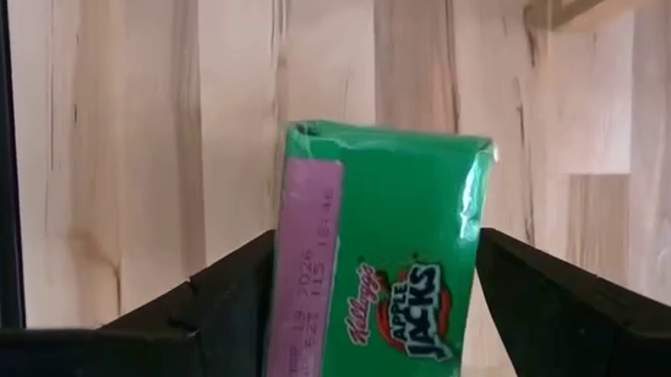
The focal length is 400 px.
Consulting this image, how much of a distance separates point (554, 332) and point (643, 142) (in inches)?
7.03

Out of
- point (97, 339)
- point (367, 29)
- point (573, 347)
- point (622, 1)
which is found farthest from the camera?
point (367, 29)

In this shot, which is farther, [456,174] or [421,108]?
[421,108]

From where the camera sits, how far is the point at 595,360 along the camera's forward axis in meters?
0.06

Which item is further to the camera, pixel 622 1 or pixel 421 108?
pixel 421 108

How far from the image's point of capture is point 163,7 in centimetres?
19.8

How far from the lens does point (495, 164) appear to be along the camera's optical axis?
200 mm

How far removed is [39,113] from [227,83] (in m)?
0.10

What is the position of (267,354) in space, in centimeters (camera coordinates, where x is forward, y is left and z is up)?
(8.6, 1.5, -3.6)

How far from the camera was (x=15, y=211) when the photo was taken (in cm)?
20.6

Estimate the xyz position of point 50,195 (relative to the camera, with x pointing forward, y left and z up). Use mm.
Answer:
(206, 147, -3)

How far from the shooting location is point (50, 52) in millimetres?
201

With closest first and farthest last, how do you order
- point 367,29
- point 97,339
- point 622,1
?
point 97,339, point 622,1, point 367,29

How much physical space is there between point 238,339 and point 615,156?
20.8cm

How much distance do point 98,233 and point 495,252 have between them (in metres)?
0.20

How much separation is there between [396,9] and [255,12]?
0.233 ft

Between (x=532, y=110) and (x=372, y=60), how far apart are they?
85mm

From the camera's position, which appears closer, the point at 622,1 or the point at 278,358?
the point at 278,358

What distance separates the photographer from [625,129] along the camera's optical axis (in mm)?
197

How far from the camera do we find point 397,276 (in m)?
0.08

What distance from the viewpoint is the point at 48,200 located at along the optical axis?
206 mm

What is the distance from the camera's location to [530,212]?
7.90 inches

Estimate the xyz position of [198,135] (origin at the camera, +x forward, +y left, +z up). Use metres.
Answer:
(0.203, 0.070, 0.027)
